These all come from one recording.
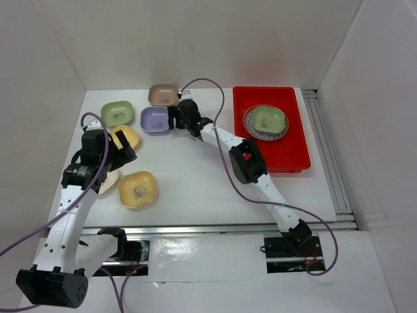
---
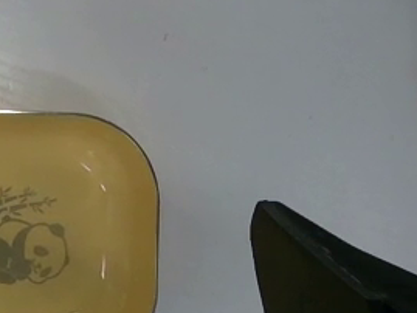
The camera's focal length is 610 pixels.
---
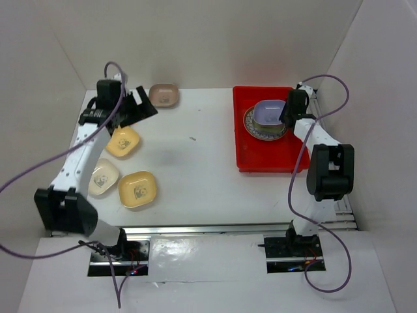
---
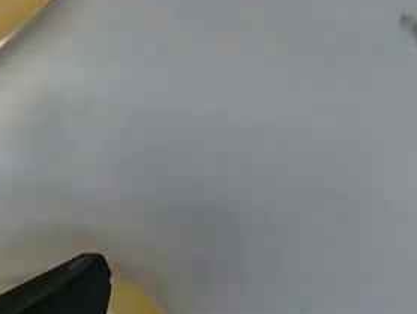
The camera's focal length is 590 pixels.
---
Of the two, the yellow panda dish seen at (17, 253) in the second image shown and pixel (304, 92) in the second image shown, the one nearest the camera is the yellow panda dish seen at (17, 253) in the second image shown.
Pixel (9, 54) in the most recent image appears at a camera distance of 13 inches.
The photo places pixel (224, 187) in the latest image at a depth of 14 inches.
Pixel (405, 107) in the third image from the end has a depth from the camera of 17 inches.
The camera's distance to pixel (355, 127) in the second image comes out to 16 inches.
